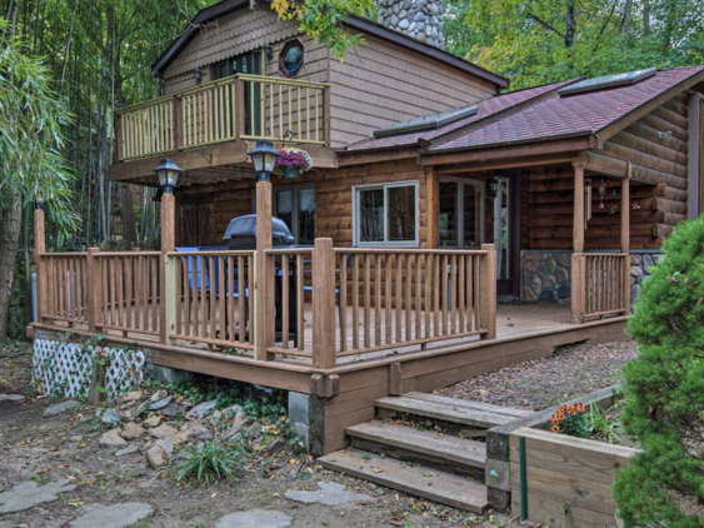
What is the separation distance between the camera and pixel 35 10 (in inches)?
354

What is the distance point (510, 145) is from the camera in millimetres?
7068

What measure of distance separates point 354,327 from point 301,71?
6.09 m

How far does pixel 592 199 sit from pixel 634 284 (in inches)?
60.7

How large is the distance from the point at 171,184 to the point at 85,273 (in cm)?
192

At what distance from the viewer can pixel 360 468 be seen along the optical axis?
403 centimetres

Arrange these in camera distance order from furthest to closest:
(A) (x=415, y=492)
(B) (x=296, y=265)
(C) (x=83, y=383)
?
(C) (x=83, y=383) → (B) (x=296, y=265) → (A) (x=415, y=492)

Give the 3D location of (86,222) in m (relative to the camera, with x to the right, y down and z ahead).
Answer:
(-4.63, -0.73, 10.81)

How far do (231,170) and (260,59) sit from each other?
6.71 feet

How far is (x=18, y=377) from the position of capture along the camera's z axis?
747 centimetres

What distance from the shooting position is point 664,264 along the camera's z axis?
2297 millimetres

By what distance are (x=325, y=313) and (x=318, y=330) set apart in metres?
0.13

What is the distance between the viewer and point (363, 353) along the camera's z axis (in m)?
4.51

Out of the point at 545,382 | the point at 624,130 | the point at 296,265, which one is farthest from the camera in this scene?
the point at 624,130

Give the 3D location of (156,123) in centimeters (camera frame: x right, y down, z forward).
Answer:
(-304, -219, 964)

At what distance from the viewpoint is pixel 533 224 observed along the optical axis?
10.4 m

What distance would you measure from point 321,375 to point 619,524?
204 centimetres

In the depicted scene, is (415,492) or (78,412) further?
(78,412)

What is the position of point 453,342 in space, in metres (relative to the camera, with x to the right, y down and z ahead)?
(0.90, 0.70, 5.54)

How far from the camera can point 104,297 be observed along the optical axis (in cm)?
629

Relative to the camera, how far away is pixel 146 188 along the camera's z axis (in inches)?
494

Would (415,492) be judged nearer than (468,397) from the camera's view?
Yes

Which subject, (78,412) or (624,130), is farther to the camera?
(624,130)
